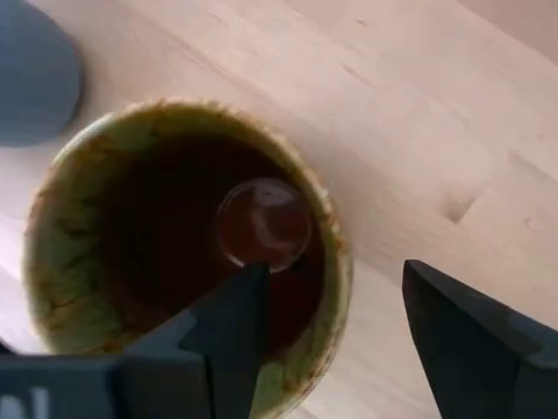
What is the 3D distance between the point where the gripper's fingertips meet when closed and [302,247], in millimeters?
98

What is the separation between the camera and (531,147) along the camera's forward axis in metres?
0.181

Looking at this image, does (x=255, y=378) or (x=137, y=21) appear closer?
(x=255, y=378)

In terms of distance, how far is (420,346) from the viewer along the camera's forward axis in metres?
0.090

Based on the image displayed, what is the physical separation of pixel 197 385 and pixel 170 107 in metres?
0.076

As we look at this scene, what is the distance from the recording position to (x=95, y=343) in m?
0.130

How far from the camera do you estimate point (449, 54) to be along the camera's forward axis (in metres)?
0.187

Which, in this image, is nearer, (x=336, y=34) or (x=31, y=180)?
(x=336, y=34)

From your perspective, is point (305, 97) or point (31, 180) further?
point (31, 180)

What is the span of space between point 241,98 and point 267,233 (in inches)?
3.05

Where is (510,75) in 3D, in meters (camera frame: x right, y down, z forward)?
(0.118, -0.069, 0.181)

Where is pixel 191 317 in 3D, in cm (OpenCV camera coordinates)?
(-1.6, 1.9, 6.9)

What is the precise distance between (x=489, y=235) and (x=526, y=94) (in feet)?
0.243

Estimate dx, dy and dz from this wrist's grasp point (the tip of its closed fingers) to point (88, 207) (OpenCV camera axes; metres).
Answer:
(-0.084, -0.019, 0.025)

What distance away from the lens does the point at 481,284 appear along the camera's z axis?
0.628 ft

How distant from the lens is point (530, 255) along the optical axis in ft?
0.606

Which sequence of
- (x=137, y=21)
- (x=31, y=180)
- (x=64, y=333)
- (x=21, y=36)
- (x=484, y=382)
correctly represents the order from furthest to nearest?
(x=31, y=180) > (x=137, y=21) > (x=21, y=36) > (x=64, y=333) > (x=484, y=382)

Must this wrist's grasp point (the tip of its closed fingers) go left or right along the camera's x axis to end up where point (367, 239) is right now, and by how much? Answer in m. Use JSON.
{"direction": "right", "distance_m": 0.030}

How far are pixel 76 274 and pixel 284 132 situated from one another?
12.4 cm

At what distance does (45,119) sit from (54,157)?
0.036m

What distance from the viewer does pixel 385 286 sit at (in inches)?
8.00

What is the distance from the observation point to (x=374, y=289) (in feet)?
0.671

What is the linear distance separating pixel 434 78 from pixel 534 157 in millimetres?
66

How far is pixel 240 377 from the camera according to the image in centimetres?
7.0

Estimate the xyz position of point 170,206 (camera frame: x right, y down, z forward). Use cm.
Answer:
(-5.0, -0.1, 18.0)

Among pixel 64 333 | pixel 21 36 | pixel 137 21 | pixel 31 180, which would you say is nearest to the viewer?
pixel 64 333

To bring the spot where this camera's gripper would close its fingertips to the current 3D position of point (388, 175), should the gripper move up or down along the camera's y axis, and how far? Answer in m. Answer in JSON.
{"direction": "up", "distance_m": 0.037}
